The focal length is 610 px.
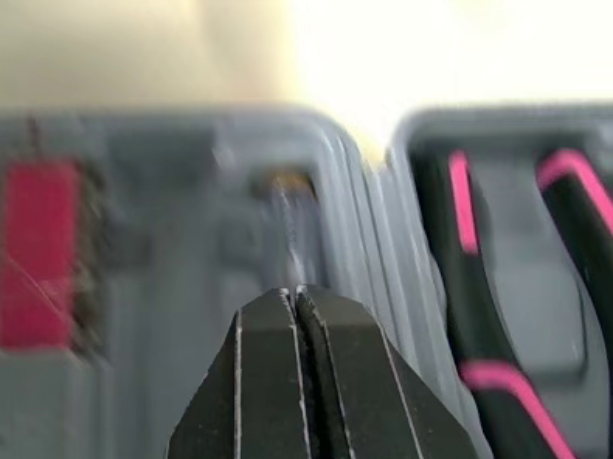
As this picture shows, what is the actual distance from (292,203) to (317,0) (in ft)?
0.288

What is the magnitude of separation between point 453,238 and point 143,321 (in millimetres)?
75

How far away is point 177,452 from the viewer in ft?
0.197

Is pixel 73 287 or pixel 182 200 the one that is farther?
pixel 182 200

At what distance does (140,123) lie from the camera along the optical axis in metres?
0.146

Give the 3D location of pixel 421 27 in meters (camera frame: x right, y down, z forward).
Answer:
(0.036, -0.066, 0.208)

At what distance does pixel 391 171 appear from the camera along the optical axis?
0.154 metres

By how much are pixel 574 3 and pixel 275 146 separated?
0.136 metres

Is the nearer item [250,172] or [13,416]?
[13,416]

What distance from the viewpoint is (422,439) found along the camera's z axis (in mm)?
63

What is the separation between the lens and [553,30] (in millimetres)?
218

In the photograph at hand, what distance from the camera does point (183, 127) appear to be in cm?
14.7

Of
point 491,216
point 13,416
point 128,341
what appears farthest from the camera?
point 491,216

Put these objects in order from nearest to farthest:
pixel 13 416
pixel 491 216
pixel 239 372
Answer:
pixel 239 372 < pixel 13 416 < pixel 491 216

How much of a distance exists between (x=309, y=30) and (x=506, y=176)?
3.09 inches

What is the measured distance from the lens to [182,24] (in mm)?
192

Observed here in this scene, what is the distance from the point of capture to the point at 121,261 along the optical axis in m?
0.143

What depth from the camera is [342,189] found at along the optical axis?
5.86 inches

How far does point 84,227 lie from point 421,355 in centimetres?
8.1

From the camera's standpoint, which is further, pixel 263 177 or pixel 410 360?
pixel 263 177

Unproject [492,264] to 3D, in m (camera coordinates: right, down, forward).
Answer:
(0.044, 0.008, 0.152)

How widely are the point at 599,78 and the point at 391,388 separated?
0.177 meters

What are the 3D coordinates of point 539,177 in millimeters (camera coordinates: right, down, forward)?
(60, -13, 167)
